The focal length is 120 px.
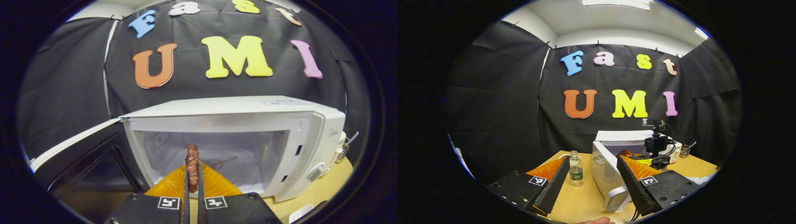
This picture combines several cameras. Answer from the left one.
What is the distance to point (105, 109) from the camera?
0.697 m

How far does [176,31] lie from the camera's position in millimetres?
543

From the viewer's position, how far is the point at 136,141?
218 mm

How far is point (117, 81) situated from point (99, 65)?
11.43 inches

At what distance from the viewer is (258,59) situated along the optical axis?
50.4 cm

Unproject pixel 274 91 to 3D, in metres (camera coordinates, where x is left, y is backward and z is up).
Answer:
(-0.392, -0.515, 0.123)

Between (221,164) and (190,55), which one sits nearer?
(221,164)

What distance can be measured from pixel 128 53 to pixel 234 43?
0.672 meters

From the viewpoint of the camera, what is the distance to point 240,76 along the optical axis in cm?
54.4

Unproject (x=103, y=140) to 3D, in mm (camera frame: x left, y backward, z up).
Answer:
(147, -133, -47)

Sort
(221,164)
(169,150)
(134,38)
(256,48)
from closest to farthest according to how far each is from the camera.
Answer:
(221,164) < (169,150) < (256,48) < (134,38)

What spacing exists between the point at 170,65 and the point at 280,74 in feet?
1.989

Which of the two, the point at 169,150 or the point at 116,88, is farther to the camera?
the point at 116,88

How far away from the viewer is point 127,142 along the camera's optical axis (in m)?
0.200

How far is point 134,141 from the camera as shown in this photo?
0.703 feet

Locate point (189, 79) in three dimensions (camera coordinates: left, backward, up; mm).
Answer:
(46, -594, 194)

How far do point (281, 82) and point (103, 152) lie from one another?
739mm

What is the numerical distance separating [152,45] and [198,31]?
29.6 centimetres

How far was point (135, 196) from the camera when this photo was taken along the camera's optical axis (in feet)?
0.182

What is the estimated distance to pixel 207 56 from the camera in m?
0.558

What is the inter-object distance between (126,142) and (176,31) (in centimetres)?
72.1

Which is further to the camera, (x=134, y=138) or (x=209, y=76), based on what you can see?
(x=209, y=76)

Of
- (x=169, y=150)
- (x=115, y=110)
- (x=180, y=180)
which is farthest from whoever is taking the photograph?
(x=115, y=110)
